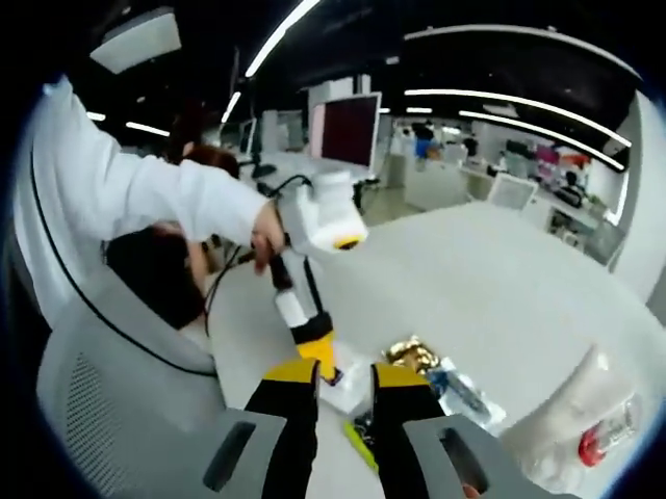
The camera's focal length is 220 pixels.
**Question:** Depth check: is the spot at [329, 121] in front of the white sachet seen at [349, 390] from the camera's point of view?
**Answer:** No.

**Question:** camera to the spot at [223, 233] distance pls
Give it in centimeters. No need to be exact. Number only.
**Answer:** 22

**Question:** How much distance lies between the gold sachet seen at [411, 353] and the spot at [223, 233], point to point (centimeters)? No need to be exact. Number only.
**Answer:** 27

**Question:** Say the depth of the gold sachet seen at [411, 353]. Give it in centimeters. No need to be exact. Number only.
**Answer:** 26

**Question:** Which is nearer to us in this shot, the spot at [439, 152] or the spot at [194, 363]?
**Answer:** spot at [194, 363]

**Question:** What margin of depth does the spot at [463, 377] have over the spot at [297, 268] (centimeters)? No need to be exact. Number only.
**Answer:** 3

